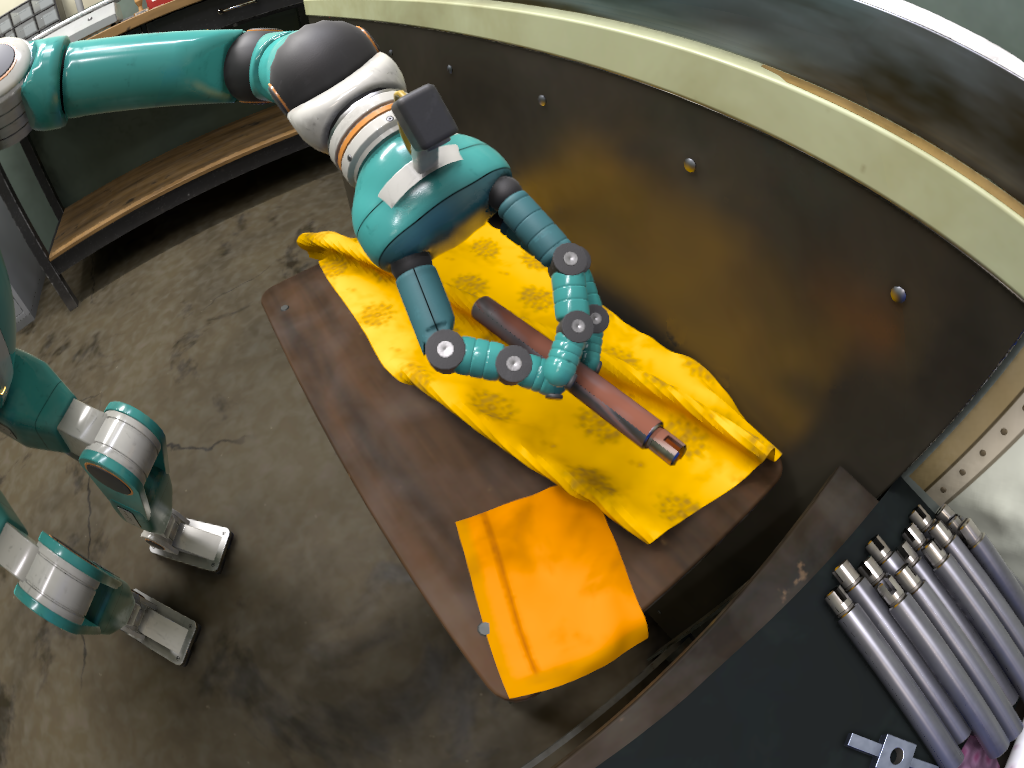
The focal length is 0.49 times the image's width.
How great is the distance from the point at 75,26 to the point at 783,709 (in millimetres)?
2093

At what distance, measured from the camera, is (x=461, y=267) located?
1.594 feet

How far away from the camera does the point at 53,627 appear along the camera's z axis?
2.291 feet

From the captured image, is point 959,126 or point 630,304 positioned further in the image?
point 630,304

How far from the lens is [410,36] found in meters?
0.497

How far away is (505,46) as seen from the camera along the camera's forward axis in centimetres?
38.3

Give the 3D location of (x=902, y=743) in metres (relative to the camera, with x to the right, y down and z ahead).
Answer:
(0.216, 0.199, 0.165)

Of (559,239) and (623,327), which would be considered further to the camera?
(623,327)

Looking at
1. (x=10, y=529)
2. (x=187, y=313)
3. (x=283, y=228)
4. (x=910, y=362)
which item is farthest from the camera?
(x=283, y=228)

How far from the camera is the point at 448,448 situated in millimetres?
355

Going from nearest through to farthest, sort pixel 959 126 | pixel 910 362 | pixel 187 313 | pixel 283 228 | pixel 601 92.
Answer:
pixel 959 126 → pixel 910 362 → pixel 601 92 → pixel 187 313 → pixel 283 228

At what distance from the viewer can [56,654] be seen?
25.99 inches

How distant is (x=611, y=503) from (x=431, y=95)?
0.250 m

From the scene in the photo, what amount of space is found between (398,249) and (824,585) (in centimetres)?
30.4

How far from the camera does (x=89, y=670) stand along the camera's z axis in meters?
0.656

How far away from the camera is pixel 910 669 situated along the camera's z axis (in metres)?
0.188

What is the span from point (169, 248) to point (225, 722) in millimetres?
1714

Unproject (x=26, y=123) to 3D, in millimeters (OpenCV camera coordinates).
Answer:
(-528, -283, 306)

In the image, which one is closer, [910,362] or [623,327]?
[910,362]

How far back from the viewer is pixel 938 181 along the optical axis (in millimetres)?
166

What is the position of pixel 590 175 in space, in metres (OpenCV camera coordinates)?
(0.066, -0.174, 0.391)

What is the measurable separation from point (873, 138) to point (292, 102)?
32.0 centimetres

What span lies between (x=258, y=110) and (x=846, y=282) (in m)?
2.522
